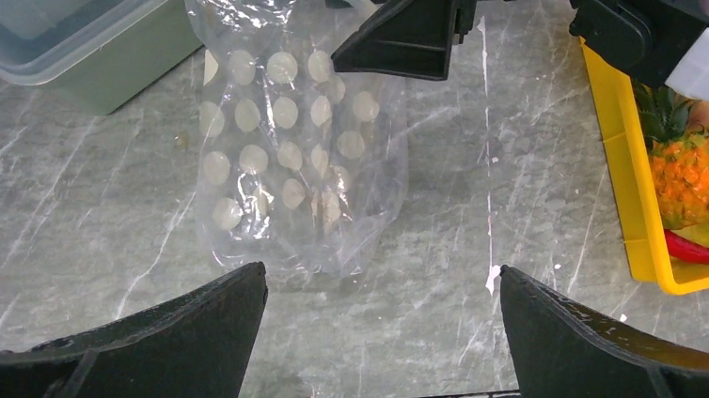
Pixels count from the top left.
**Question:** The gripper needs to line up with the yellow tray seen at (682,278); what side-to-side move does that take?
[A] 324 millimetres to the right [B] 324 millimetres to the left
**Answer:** A

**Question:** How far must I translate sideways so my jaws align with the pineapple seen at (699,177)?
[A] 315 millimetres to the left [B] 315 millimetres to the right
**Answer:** B

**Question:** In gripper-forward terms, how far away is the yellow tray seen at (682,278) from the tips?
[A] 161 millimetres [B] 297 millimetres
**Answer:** A

